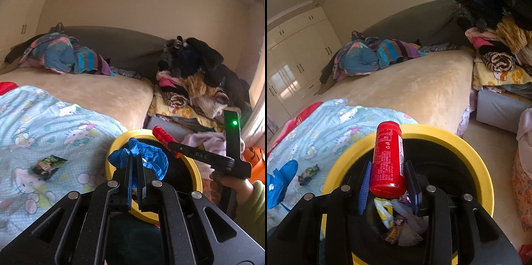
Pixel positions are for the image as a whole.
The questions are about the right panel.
At what distance from the camera does the spot at pixel (340, 62) appear, in centimetres? A rough figure will do. Write numbers in words.
One hundred seventeen centimetres.
How far is it from the green wrapper at (308, 172) over to the spot at pixel (340, 62), in centimetres? A rough figure will do. Write numbers in words.
One hundred thirty-seven centimetres.
Determine the distance from the spot at pixel (347, 65) to the spot at pixel (446, 37). In centimetres, please. A rough figure will do. Write numbers in words.
One hundred three centimetres.
Looking at this photo, is the green wrapper at (308, 172) or the spot at pixel (476, 61) farther from where the picture was taken?
The spot at pixel (476, 61).
Is the spot at pixel (347, 65) less than 170 centimetres from the camera? Write 1 for yes and 0 for no.
1
